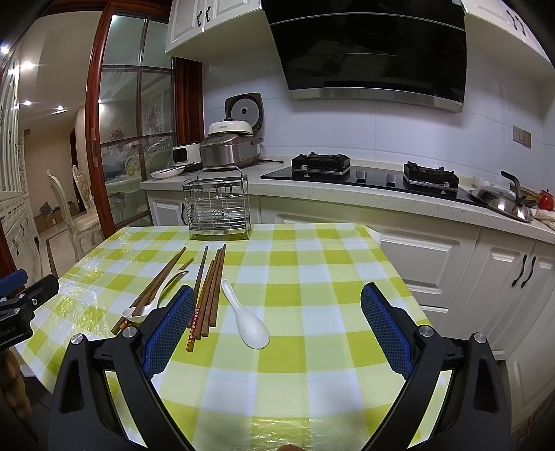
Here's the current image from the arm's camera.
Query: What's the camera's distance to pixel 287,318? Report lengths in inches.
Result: 11.2 inches
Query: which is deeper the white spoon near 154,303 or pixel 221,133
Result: pixel 221,133
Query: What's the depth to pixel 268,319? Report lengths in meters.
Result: 0.283 meters
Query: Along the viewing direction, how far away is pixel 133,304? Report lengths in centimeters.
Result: 28.8 centimeters
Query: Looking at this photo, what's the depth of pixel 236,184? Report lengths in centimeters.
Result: 45.8 centimeters
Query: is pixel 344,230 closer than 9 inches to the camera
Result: no
